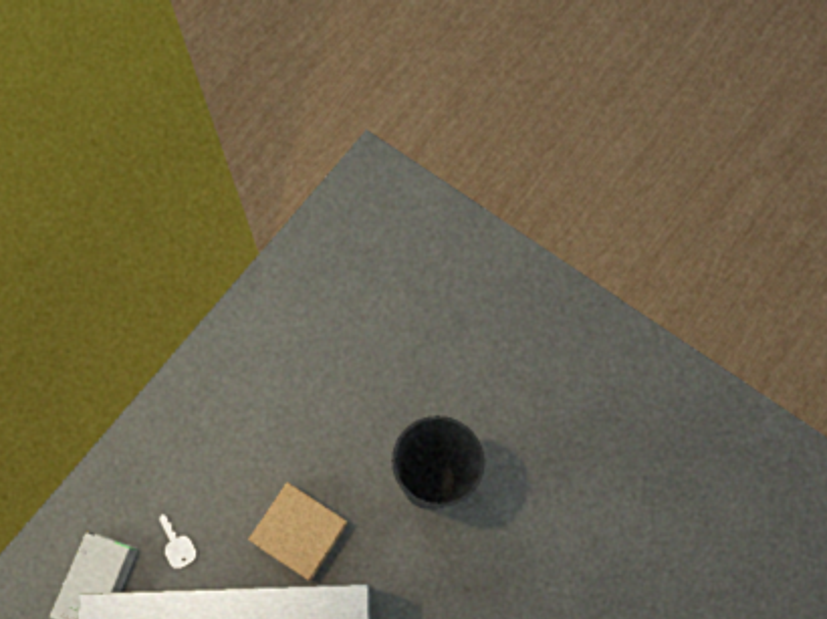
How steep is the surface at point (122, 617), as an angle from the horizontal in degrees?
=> 0
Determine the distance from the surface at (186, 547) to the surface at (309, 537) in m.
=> 0.114
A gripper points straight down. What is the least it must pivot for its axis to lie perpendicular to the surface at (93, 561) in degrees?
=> 0
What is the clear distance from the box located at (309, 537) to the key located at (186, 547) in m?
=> 0.051
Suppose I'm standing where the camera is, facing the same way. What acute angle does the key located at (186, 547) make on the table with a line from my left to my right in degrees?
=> 59
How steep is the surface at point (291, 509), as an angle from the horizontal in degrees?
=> 0
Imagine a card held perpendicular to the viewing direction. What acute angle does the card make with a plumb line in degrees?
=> 70
